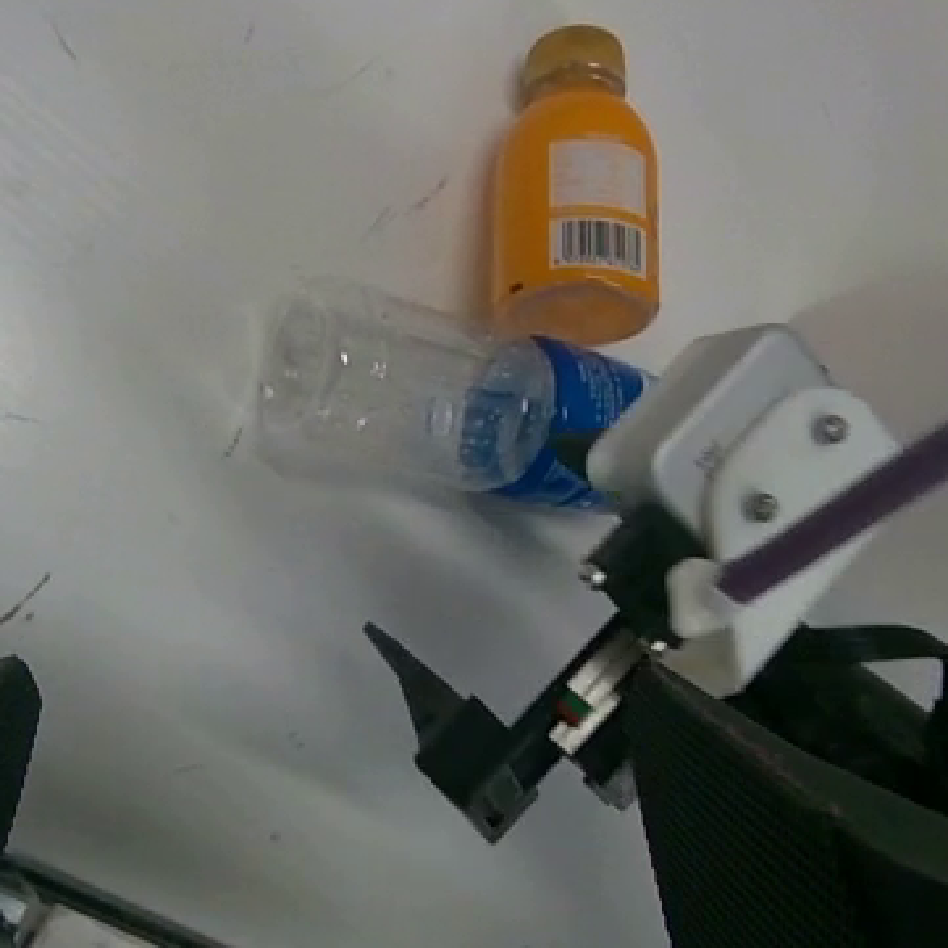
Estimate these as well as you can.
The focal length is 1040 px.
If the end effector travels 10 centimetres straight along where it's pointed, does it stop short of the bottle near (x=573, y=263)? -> Yep
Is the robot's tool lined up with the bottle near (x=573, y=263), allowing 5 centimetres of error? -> Nope
